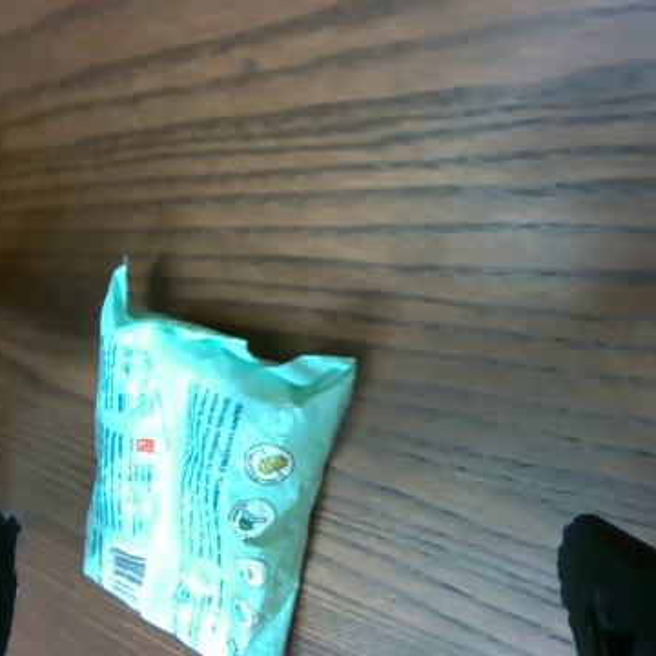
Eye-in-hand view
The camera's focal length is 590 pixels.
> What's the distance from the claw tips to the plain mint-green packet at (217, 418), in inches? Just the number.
2.4
